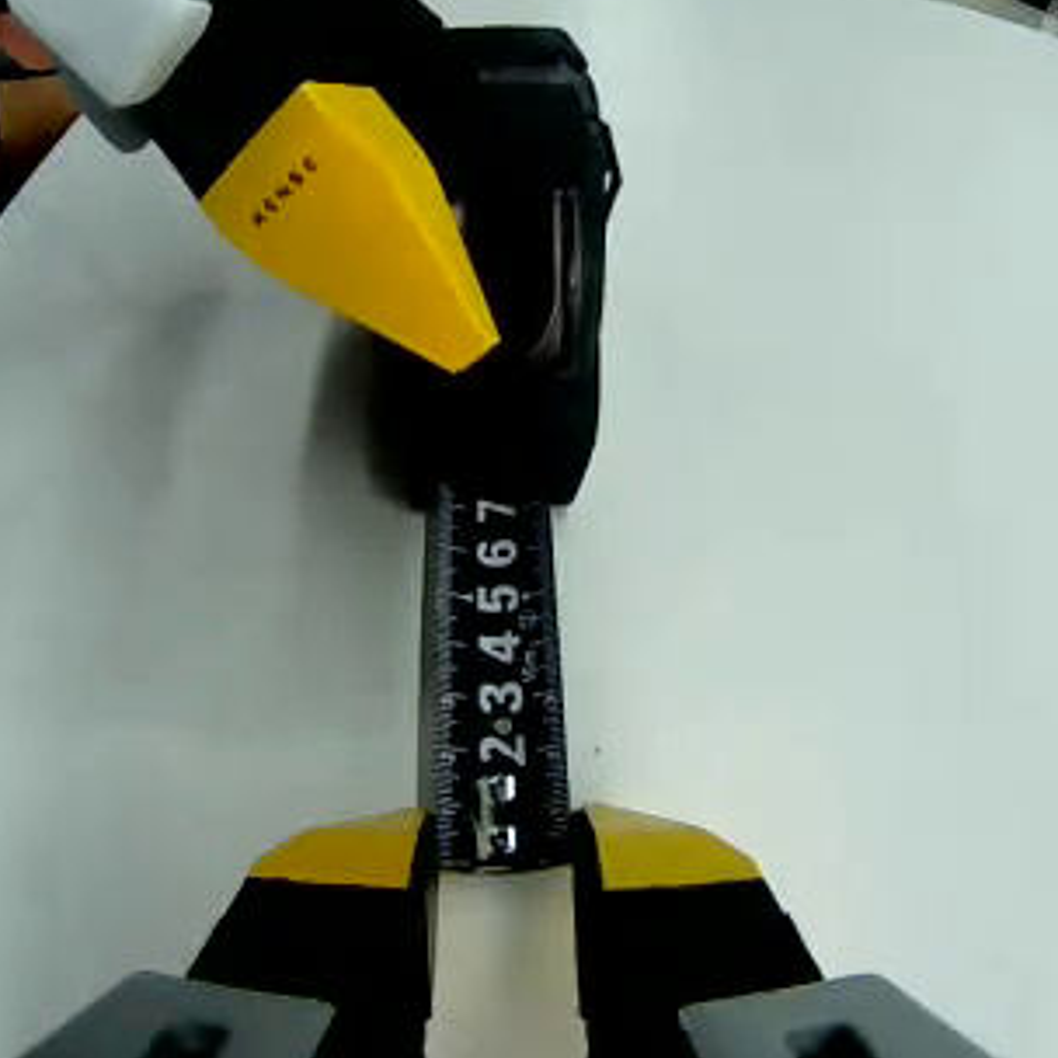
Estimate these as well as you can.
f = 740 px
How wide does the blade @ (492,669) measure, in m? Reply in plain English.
A grasp on the blade @ (492,669) requires a jaw opening of about 0.022 m.
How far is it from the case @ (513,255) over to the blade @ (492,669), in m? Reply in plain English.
The distance separating the case @ (513,255) and the blade @ (492,669) is roughly 0.071 m.
